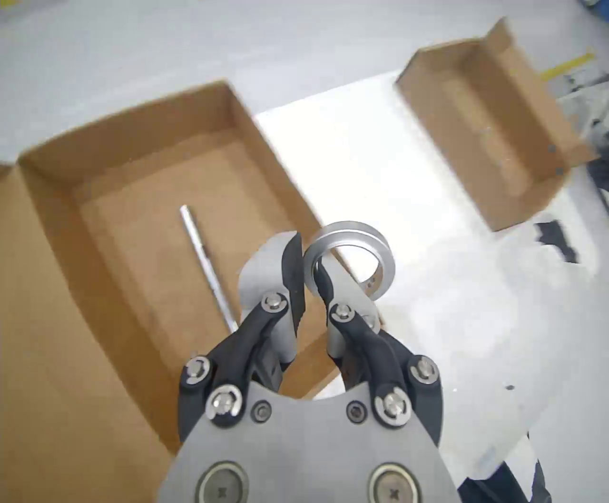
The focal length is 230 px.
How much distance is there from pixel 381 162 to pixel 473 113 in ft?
0.912

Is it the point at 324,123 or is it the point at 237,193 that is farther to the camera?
the point at 324,123

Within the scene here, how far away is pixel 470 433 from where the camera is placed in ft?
1.005

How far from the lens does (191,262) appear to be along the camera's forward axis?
0.880 feet

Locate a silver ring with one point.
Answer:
(387, 267)

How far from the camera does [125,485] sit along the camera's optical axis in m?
0.162

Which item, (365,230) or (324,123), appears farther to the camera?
(324,123)

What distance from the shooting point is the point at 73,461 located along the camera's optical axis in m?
0.158

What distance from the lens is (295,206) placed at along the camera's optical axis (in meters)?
0.282

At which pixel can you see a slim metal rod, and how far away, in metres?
[207, 267], 0.267 metres

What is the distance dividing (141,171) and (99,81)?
0.410 metres

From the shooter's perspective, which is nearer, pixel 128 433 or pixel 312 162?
pixel 128 433

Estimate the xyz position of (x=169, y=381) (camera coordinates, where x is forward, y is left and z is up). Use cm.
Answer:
(21.9, 12.6, -12.9)

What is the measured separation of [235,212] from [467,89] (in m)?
0.554

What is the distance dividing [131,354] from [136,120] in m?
0.236

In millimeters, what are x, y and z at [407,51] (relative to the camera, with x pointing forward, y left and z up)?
(734, -383, 685)

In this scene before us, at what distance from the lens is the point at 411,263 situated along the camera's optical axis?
34.1cm

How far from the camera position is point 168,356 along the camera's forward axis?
0.240 m

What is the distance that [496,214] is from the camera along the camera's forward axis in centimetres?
36.6
